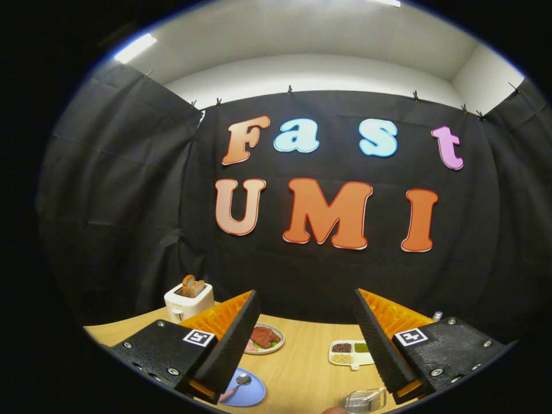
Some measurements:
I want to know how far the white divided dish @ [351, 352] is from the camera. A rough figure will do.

I'd estimate 0.37 m.

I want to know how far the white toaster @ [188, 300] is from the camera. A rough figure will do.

I'd estimate 0.46 m.

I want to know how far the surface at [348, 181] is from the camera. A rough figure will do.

I'd estimate 0.74 m.

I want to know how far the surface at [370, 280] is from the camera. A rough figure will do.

I'd estimate 0.66 m.

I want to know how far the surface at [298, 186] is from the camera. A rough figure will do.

I'd estimate 0.82 m.

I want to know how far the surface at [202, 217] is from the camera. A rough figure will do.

I'd estimate 1.01 m.

